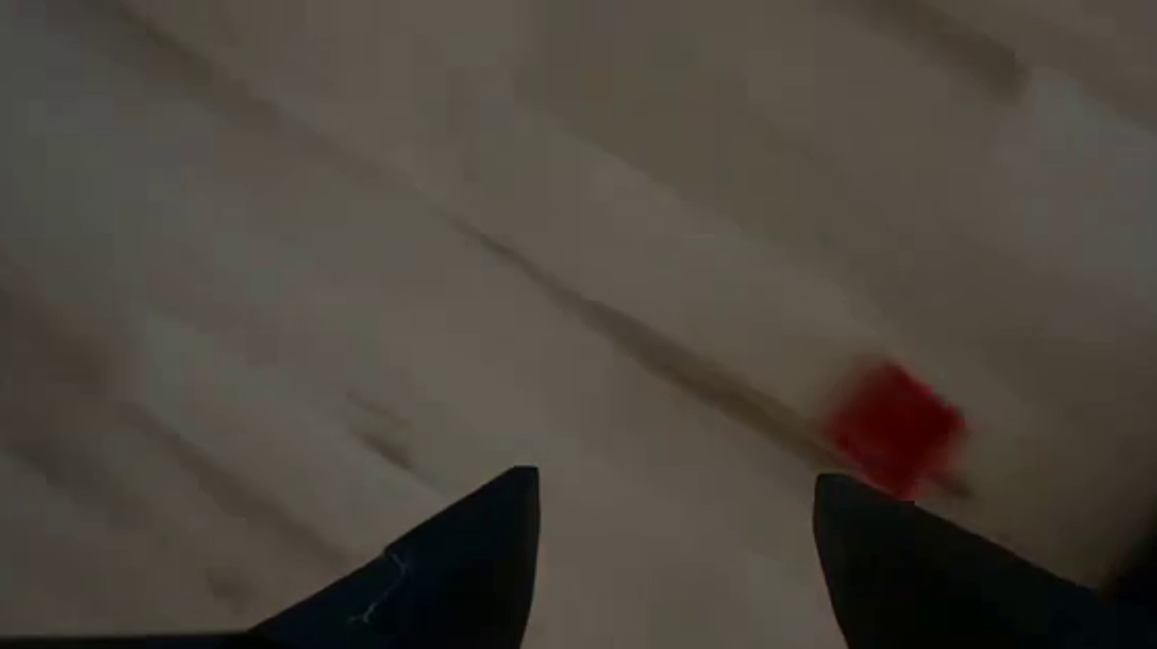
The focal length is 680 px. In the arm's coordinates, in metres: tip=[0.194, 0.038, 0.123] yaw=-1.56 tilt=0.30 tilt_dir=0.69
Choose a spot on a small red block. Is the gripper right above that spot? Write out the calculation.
Small red block: pixel (896, 426)
Where the gripper would land: (721, 385)
Gap right in the image ≈ 0.056 m
Gap up in the image ≈ -0.010 m
Image right, in the arm's axes = (cos(yaw), sin(yaw)) = (cos(-1.56), sin(-1.56)) = (0.011, -1.000)
Image up, in the arm's axes = (-sin(yaw), cos(yaw)) = (1.000, 0.011)
Move = gap right × image right + gap up × image up = 0.056 × (0.011, -1.000) + (-0.010) × (1.000, 0.011) = (-0.009, -0.056) m
Target = tip + move = (0.194, 0.038) + (-0.009, -0.056) = (0.185, -0.018) m
Distance to move = √((-0.009)² + (-0.056)²) = 0.057 m
Lined up (within 0.02 m)? 0.057 ≥ 0.02, so no
